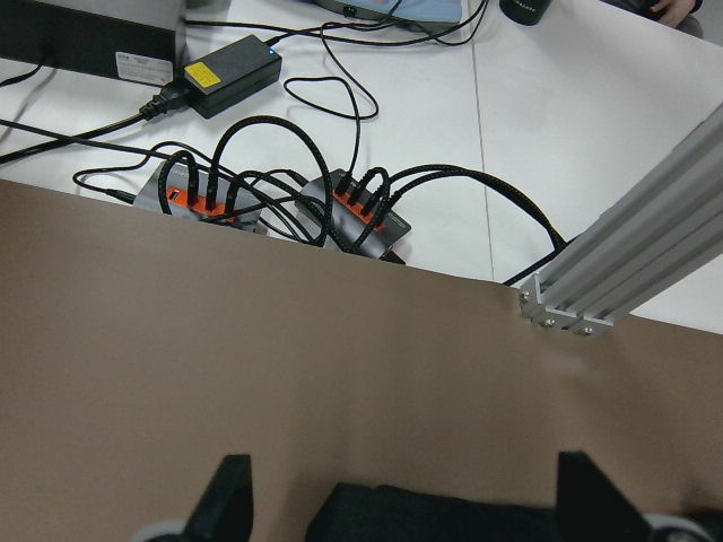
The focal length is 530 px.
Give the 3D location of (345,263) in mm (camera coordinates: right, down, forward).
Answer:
(-12, -7, 384)

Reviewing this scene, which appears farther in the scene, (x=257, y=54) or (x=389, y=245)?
(x=257, y=54)

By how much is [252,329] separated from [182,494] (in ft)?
0.344

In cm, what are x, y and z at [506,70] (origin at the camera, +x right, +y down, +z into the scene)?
(19.2, -27.0, 69.7)

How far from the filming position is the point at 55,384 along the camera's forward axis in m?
0.289

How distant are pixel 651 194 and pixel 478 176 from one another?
0.463 feet

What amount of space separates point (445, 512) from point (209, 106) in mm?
411

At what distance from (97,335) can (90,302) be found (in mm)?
24

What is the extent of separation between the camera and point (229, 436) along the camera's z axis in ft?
0.974

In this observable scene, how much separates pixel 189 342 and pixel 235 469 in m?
0.200

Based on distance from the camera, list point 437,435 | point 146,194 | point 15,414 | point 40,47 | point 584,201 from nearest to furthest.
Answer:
1. point 15,414
2. point 437,435
3. point 146,194
4. point 40,47
5. point 584,201

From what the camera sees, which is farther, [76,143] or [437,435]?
[76,143]

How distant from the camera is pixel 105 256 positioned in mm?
341

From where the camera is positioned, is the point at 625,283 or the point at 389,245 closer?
the point at 625,283

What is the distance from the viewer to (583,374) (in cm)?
39.3

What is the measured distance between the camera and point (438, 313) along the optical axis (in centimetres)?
38.3

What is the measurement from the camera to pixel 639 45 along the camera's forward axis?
854mm

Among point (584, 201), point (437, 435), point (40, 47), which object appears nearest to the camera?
point (437, 435)

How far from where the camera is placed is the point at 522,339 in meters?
0.392

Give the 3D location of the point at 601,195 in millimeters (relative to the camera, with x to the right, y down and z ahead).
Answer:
(274, -89, 603)

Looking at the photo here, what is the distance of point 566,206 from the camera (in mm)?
576

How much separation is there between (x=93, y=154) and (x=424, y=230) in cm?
30.5

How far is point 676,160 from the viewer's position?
28.5cm
